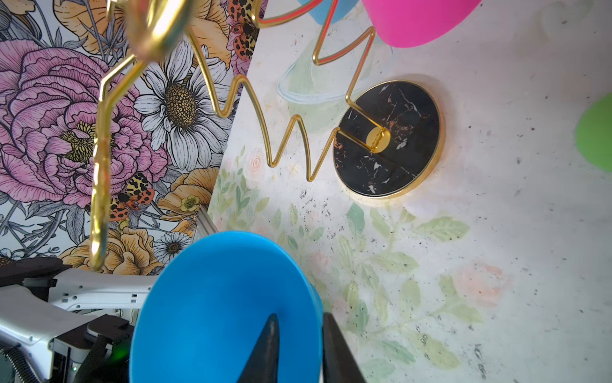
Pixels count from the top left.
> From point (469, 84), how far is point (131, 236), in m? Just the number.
0.856
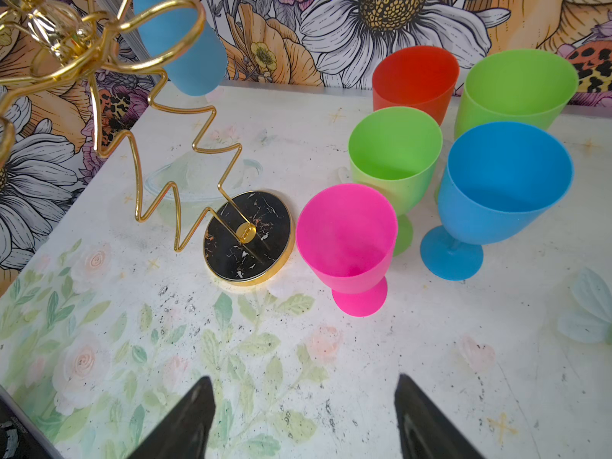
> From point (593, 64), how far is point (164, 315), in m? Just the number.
0.717
